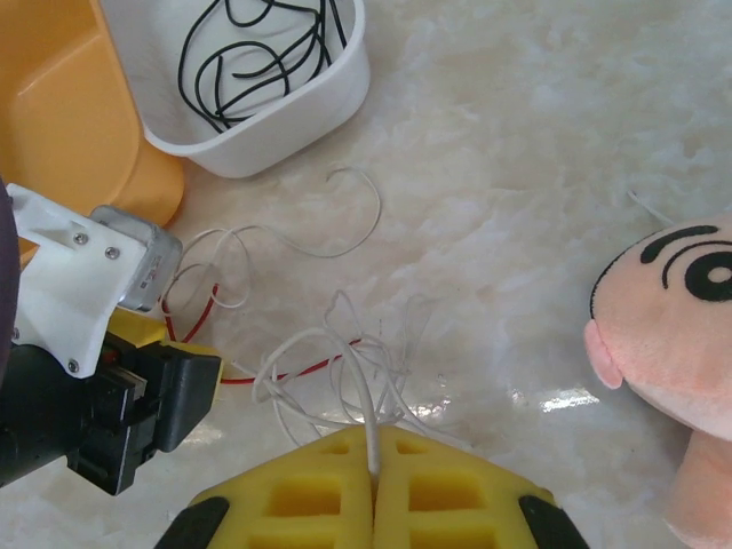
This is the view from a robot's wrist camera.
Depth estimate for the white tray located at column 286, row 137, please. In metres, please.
0.296 m.
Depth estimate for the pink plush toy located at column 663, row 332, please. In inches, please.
6.9 in.
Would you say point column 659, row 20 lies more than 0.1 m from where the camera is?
Yep.
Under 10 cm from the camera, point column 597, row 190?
Nope.
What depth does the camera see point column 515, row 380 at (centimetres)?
25.8 cm.
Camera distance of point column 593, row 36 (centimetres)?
29.6 cm.
